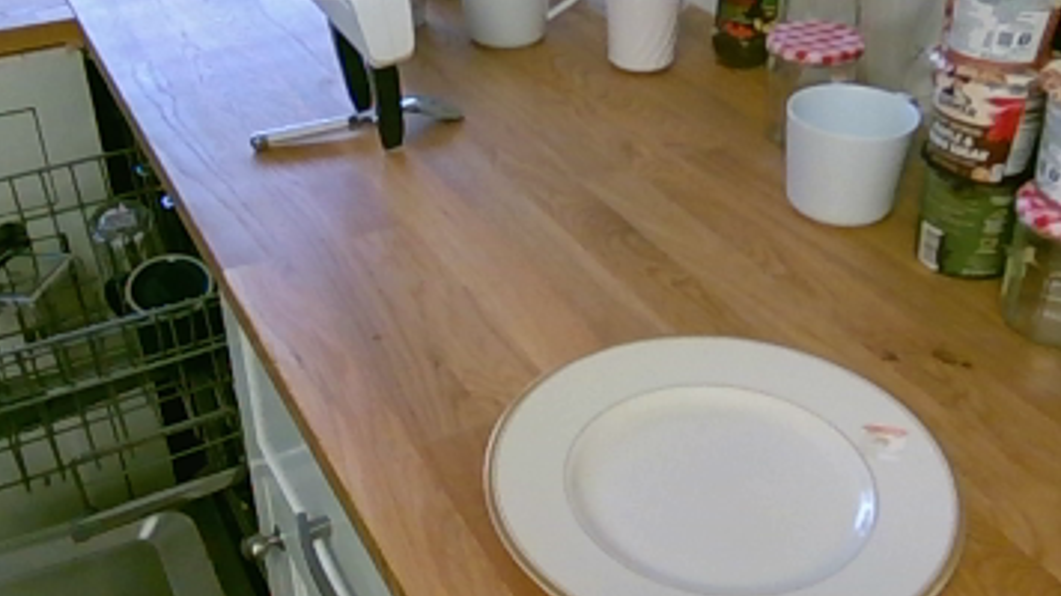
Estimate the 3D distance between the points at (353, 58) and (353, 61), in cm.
0.3
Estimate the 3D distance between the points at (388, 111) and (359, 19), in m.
0.11
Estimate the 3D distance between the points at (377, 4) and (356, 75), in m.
0.18
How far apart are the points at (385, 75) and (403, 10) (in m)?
0.08
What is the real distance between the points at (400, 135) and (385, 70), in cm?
6.9
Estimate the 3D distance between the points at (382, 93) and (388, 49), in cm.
7.0
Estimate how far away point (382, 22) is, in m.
0.88
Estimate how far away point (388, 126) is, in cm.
98.2
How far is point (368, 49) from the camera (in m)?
0.89
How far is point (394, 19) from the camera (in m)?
0.88
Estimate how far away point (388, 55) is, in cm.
89.5
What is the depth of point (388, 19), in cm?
88.2
